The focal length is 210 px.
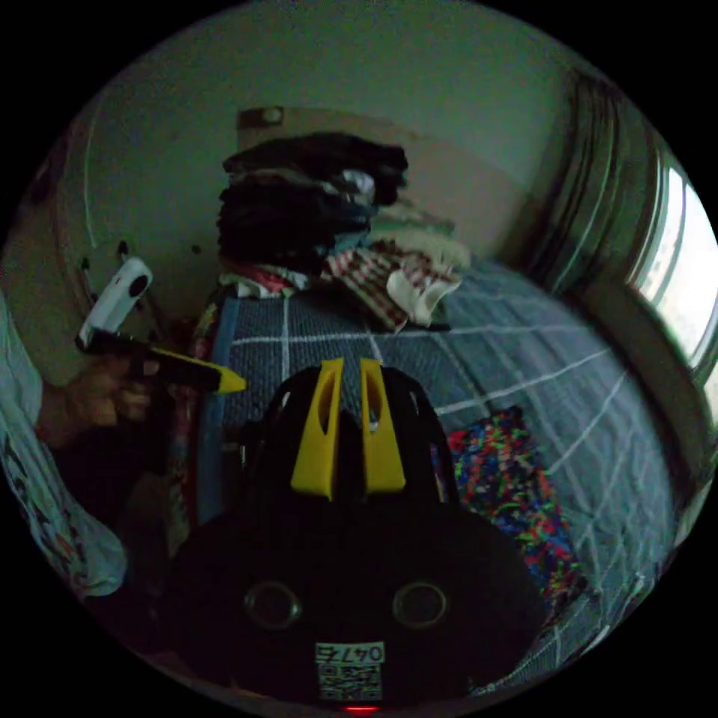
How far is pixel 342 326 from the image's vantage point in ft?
1.731

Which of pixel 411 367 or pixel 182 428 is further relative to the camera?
pixel 411 367

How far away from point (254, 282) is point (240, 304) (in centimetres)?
7.6

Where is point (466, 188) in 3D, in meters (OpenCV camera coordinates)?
(0.753, -1.220, 1.054)

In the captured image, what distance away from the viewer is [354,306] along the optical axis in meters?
0.592

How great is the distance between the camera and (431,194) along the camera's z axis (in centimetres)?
109.5

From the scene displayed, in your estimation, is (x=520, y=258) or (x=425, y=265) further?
(x=520, y=258)

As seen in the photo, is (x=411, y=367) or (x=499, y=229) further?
(x=499, y=229)

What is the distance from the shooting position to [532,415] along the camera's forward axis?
1.402 feet

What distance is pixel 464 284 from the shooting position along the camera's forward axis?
87.1 cm

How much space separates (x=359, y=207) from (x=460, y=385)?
550 mm

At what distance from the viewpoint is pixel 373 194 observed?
0.538 meters

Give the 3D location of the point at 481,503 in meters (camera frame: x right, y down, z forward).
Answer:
(0.217, 0.248, 0.286)

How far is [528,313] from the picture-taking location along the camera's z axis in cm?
83.7

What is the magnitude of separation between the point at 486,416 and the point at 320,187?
0.641m

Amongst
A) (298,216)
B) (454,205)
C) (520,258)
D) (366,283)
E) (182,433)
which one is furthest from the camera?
(520,258)

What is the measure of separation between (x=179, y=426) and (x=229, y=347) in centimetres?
19.9

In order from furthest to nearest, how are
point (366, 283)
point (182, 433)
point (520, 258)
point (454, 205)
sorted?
1. point (520, 258)
2. point (454, 205)
3. point (366, 283)
4. point (182, 433)

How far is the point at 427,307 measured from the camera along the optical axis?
547 mm

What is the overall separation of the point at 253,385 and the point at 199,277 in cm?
130.5

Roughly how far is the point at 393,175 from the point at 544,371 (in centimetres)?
78.8

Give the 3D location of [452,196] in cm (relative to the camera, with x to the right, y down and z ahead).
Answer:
(65.3, -115.4, 110.4)

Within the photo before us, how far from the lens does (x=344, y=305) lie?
1.924 ft
